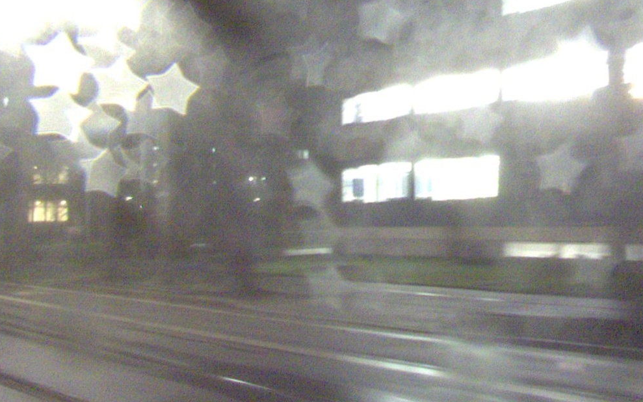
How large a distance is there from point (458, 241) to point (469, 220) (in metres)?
0.90

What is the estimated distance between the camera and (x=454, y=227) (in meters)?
24.6

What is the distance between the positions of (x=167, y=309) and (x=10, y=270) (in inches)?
494

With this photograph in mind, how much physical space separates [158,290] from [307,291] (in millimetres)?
3463

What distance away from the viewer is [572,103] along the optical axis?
69.9ft

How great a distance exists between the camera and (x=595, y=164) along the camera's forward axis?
84.1 ft

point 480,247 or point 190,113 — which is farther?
point 190,113

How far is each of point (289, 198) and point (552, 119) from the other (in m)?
16.0

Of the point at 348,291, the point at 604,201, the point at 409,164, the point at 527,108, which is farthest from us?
the point at 409,164

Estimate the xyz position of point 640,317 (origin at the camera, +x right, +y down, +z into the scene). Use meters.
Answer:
(4.11, 1.47, 8.07)

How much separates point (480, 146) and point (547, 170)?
3.99 meters

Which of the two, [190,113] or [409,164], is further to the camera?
[190,113]

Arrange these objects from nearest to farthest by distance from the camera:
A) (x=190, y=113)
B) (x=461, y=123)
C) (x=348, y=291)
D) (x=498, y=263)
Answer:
(x=348, y=291), (x=498, y=263), (x=461, y=123), (x=190, y=113)

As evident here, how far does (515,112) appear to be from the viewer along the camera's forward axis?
22.8 m

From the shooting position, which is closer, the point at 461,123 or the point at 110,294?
the point at 110,294

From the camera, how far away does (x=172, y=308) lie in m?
12.1

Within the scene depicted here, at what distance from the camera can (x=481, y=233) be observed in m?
23.7

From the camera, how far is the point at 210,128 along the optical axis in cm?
7529

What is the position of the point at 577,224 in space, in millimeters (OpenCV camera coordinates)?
(8562, 770, 21075)

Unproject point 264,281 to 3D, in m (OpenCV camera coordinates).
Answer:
(-1.41, 1.98, 16.35)

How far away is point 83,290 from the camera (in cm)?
1557

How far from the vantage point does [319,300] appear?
12.8 meters

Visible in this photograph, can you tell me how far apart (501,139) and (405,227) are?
6.84 metres
